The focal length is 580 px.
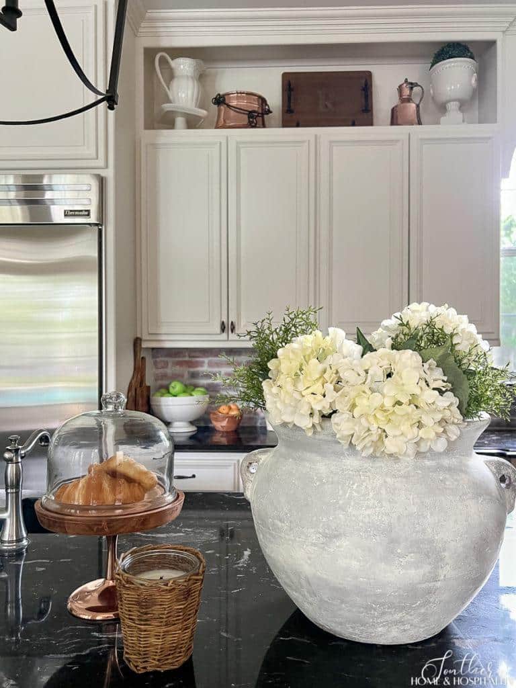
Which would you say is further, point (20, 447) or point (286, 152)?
point (286, 152)

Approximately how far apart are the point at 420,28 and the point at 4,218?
2.07m

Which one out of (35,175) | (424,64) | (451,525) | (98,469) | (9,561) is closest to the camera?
(451,525)

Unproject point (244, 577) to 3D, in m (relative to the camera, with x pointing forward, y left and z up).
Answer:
(1.02, 0.02, -0.41)

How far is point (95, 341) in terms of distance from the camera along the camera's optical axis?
2.39 m

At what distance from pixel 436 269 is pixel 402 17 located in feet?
3.88

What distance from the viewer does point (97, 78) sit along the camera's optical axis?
2430mm

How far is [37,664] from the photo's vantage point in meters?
0.75

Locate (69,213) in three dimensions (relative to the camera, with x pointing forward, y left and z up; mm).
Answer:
(2373, 766, 531)

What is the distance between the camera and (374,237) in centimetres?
274

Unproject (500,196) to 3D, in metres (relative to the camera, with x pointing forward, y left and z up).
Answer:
(2.70, -1.12, 0.68)

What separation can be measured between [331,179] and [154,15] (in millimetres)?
1138

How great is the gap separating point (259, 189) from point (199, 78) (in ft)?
2.58

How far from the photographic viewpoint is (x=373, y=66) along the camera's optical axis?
304 cm

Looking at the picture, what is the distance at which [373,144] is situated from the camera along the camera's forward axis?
272 centimetres

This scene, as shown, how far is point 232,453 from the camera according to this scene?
8.25 ft

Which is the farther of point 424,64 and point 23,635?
point 424,64

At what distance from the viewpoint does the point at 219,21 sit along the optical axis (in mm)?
2773

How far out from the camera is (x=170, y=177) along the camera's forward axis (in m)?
2.77

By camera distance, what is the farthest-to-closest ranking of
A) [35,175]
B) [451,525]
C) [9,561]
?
[35,175], [9,561], [451,525]

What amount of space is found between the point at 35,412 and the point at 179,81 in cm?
171

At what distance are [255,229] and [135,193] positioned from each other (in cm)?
60

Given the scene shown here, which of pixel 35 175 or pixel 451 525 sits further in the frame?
pixel 35 175
